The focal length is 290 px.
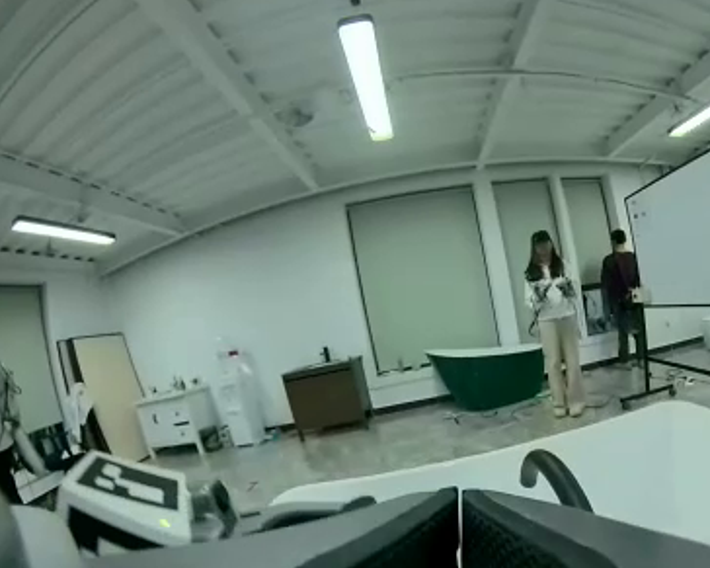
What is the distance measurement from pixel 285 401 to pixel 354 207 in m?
3.004

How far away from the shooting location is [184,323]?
15.987ft

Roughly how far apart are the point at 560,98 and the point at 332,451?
4.794 meters

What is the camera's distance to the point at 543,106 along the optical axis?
282.9 centimetres

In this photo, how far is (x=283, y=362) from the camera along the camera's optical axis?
4.422m

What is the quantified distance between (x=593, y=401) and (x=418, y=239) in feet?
10.325

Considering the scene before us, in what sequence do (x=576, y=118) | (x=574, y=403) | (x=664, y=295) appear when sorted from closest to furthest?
(x=664, y=295), (x=574, y=403), (x=576, y=118)

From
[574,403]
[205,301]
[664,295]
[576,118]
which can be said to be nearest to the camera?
[664,295]

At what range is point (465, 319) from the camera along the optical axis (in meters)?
4.003

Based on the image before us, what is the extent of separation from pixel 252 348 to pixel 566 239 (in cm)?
501.1

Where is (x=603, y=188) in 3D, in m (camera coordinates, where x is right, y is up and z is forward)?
(3.912, 1.816, 3.750)

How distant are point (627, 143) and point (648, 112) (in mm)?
630

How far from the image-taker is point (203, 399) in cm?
442.3

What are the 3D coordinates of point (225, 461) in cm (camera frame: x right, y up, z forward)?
(-180.9, -216.0, 349.0)

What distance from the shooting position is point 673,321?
3.005 m

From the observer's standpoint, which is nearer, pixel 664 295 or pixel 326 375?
pixel 664 295

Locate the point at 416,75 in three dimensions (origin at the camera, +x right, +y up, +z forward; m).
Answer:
(0.397, 1.768, 2.292)

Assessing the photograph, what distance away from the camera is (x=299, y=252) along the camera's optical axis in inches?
177.94

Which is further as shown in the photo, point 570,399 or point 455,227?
point 455,227

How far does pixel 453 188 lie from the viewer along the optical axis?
4193 mm

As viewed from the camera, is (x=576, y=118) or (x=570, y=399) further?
(x=576, y=118)

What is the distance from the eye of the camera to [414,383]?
3.912m

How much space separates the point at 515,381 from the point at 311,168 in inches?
145.28
